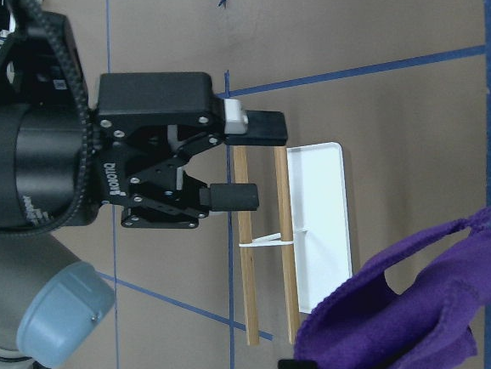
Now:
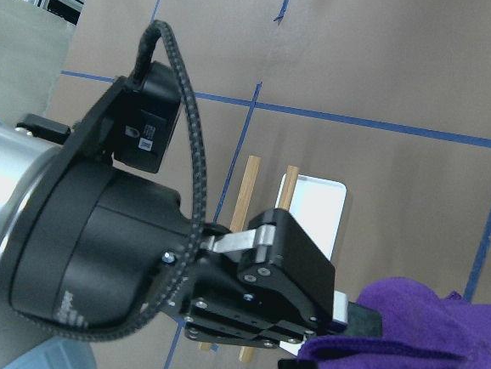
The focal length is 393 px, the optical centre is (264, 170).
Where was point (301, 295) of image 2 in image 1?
moved
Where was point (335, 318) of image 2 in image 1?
moved
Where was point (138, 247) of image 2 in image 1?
moved
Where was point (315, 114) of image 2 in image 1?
[288, 83]
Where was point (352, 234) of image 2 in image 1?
[361, 188]
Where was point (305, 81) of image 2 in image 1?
[268, 54]
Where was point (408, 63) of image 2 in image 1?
[359, 0]
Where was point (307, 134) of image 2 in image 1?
[287, 106]
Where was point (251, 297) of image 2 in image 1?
moved
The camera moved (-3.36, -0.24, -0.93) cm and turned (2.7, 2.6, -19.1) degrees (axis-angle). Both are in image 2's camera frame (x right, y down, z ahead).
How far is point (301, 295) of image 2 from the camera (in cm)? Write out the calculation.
Match in image 1: it moved, so can't triangulate
Estimated depth: about 17.8 cm
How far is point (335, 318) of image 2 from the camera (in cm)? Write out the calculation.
Match in image 1: it moved, so can't triangulate
Estimated depth: about 19.7 cm
